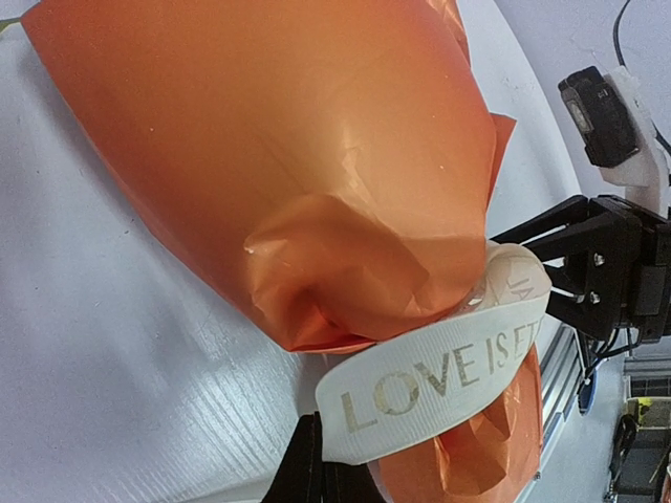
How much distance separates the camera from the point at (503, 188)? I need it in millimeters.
about 321 mm
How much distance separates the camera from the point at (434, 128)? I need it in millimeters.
about 94 mm
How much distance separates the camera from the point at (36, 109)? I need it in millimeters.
about 117 mm
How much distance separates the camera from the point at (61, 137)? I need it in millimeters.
about 124 mm
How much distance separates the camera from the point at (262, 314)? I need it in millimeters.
about 105 mm
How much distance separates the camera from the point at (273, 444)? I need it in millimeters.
about 156 mm
